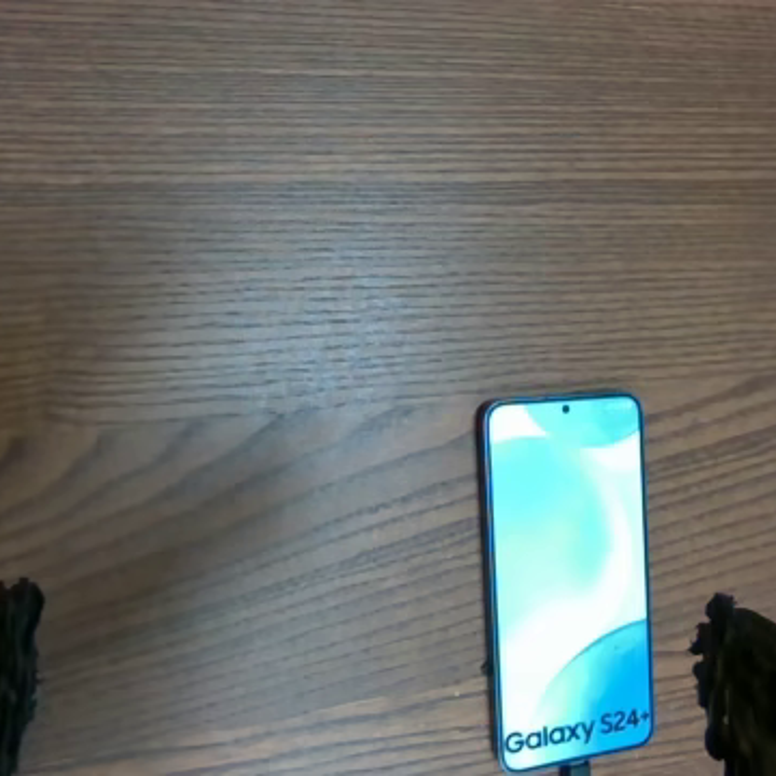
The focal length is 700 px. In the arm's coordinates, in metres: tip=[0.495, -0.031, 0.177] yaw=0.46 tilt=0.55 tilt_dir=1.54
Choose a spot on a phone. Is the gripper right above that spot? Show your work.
Phone: pixel (561, 481)
Spot straight below the gripper: (242, 484)
Offset right in the image: about 0.132 m
Offset up in the image: about -0.001 m
Image right, in the arm's axes = (cos(yaw), sin(yaw)) = (cos(0.46), sin(0.46)) = (0.896, 0.444)
Image up, in the arm's axes = (-sin(yaw), cos(yaw)) = (-0.444, 0.896)
Move = offset right * image right + offset up * image up = 0.132 * (0.896, 0.444) + (-0.001) * (-0.444, 0.896) = (0.119, 0.058) m
Goal = tip + move = (0.495, -0.031) + (0.119, 0.058) = (0.614, 0.027) m
Length of the move = sqrt(0.119^2 + 0.058^2) = 0.132 m
Lined up (within 0.02 m)? 0.132 >= 0.02, so no
